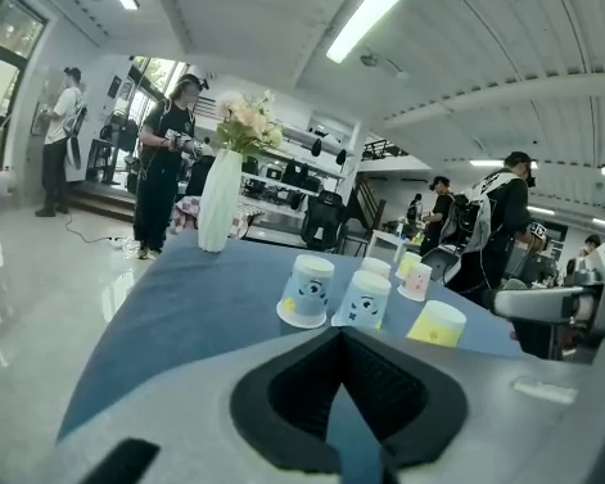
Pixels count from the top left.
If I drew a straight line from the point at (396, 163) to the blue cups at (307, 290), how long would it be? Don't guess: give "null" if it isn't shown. 5.98 m
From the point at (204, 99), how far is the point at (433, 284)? 9.40 m
